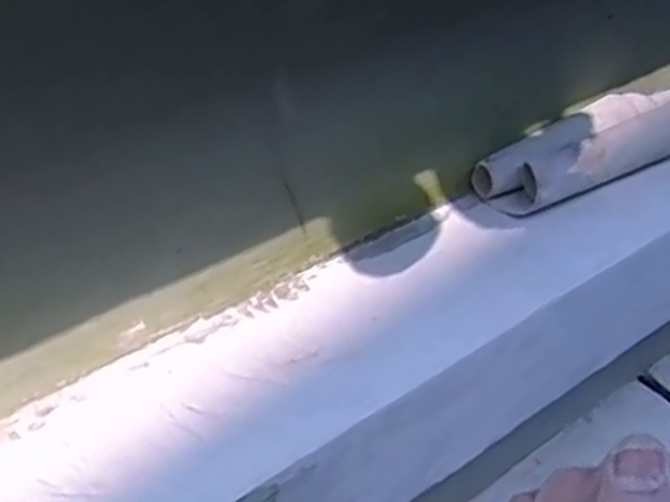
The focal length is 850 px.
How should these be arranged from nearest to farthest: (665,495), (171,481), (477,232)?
(665,495) → (171,481) → (477,232)

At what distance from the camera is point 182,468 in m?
0.310

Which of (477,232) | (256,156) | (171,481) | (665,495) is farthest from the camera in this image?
(477,232)

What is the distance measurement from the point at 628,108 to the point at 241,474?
0.282m

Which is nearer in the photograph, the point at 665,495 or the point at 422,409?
the point at 665,495

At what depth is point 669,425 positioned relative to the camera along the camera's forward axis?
0.673 metres

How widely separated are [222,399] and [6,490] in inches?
3.19

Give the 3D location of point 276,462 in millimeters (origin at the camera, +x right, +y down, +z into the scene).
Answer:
(-21, 77, 310)

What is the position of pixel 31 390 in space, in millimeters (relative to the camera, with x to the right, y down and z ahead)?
(-116, 54, 336)

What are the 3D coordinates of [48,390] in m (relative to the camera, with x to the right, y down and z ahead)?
(-0.111, 0.054, 0.339)

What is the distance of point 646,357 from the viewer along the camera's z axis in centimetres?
71.1

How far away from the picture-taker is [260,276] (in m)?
0.378

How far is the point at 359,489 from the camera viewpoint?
0.348 m

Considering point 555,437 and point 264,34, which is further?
point 555,437

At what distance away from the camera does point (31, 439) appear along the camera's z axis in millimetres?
325

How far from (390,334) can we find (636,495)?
0.145 meters

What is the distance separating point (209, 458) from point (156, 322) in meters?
0.068

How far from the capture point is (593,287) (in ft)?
1.275

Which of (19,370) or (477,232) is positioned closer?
(19,370)

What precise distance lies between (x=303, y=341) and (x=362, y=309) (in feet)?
0.105

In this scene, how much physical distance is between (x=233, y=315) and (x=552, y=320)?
141 millimetres

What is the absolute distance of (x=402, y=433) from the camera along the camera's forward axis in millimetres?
349

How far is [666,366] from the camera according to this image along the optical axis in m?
0.706
